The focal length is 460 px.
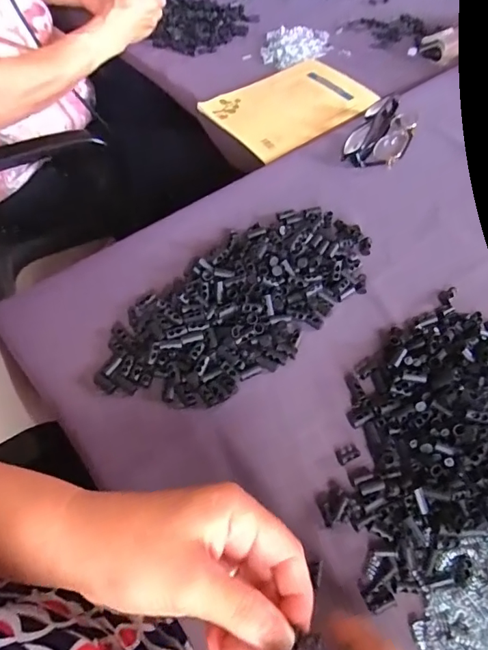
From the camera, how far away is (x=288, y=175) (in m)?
0.523

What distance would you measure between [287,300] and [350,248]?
98 millimetres

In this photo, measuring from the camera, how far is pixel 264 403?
36.5 centimetres

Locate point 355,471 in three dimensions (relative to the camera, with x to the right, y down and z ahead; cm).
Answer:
(8.1, 10.6, 33.6)

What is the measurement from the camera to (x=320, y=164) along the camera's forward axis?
1.764 ft

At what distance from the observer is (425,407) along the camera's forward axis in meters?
0.348

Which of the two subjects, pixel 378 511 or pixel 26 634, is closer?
pixel 26 634

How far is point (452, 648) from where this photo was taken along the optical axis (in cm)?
27.6

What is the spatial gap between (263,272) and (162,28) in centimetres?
55.4

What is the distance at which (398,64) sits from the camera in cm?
74.4

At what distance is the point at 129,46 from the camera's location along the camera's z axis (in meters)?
0.677

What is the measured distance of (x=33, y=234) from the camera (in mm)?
769

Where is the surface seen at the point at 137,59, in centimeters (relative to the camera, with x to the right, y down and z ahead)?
(-15.6, -39.0, 68.0)

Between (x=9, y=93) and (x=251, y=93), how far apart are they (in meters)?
0.303

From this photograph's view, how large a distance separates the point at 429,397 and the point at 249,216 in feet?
0.829

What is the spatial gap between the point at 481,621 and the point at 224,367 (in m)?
0.232

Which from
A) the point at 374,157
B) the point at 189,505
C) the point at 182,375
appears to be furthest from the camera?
the point at 374,157

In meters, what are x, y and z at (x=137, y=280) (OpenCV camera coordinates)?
(-0.097, -0.041, 0.426)

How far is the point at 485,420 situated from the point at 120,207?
2.116 feet

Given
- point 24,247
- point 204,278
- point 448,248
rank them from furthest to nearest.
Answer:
point 24,247
point 448,248
point 204,278

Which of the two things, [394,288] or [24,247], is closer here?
[394,288]

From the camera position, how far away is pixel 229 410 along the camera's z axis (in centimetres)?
36.0

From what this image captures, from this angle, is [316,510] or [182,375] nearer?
[316,510]
